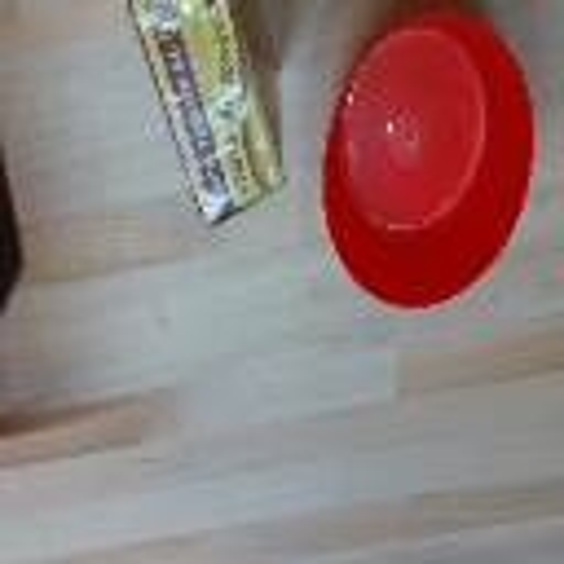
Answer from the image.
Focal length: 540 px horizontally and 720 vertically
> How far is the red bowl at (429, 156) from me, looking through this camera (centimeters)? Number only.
31.6
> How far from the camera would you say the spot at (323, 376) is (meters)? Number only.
0.361
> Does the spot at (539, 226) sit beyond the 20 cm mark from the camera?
yes
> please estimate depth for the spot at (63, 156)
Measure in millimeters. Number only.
306
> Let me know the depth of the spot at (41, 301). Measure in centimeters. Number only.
33.6
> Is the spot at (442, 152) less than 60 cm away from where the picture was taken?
yes
